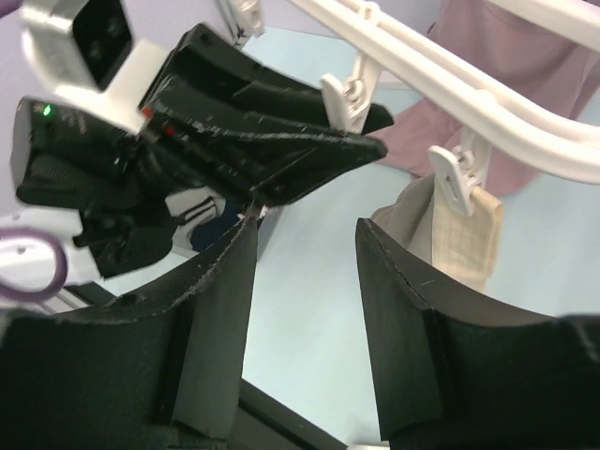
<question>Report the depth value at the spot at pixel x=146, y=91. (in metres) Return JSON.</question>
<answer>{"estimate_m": 0.215}</answer>
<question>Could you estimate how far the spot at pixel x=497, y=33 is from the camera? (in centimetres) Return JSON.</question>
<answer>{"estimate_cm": 51.6}</answer>
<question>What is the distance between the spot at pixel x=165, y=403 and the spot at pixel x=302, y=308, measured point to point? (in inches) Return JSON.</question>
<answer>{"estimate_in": 21.9}</answer>
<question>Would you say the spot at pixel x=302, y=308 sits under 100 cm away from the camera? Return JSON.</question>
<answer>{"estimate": true}</answer>
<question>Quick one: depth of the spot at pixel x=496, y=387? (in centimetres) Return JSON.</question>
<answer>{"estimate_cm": 5.0}</answer>
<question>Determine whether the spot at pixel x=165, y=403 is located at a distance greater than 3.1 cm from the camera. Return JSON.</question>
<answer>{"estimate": true}</answer>
